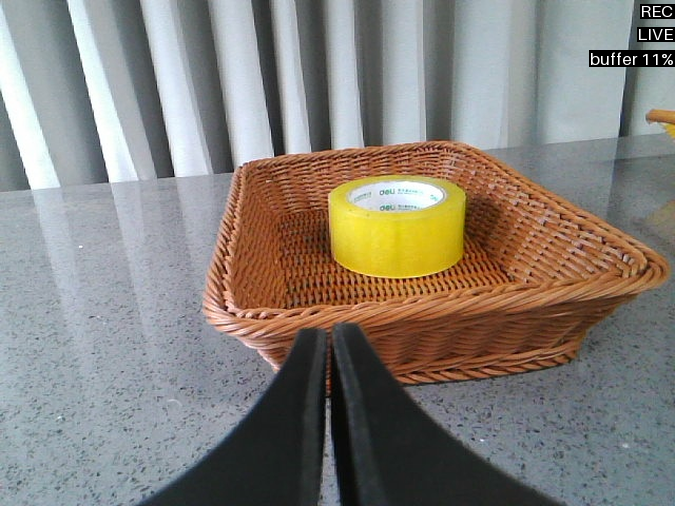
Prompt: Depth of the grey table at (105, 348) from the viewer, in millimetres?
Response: 347 millimetres

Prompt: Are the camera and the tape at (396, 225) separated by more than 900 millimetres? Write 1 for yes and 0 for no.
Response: 0

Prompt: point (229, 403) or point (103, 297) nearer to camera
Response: point (229, 403)

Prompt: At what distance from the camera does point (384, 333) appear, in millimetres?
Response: 247 millimetres

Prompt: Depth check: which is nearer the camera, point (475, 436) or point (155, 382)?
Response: point (475, 436)

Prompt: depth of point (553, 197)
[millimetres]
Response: 371 millimetres

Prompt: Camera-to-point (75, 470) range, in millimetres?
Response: 250 millimetres

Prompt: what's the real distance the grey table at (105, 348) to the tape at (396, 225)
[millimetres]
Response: 214 millimetres

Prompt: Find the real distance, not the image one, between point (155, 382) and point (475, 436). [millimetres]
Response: 184 millimetres

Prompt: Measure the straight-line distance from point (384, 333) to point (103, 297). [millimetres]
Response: 268 millimetres

